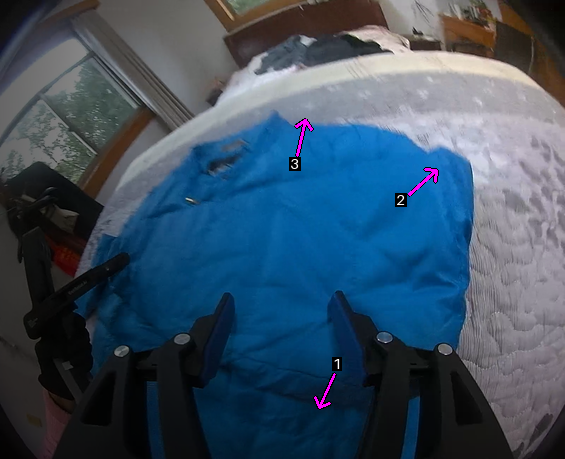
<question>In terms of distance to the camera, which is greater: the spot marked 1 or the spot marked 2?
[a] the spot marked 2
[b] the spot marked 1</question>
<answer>a</answer>
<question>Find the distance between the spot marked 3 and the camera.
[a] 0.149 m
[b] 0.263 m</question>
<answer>b</answer>
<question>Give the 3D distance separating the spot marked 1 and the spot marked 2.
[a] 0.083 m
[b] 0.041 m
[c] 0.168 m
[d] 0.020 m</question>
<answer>c</answer>
